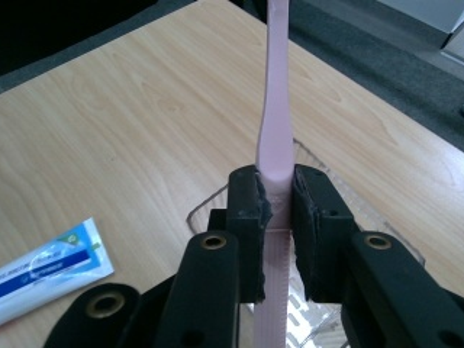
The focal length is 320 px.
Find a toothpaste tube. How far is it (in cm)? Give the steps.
Position in the image: (67, 264)
Opposite edges: (7, 264), (30, 309)
Span in pixels = sqrt((30 - 7)^2 + (309 - 264)^2) = 51 px
True span ≈ 4.2 cm
Distance from the camera = focal length * true span / span in pixels = 320 * 4.2 / 51 = 26.4 cm
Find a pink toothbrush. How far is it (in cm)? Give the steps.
Position in the image: (274, 148)
Opposite edges: (259, 173), (291, 174)
Span in pixels = sqrt((291 - 259)^2 + (174 - 173)^2) = 32 px
True span ≈ 1.0 cm
Distance from the camera = focal length * true span / span in pixels = 320 * 1.0 / 32 = 10.0 cm
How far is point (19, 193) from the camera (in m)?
0.318
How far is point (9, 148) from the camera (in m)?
0.347
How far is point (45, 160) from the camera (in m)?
0.340
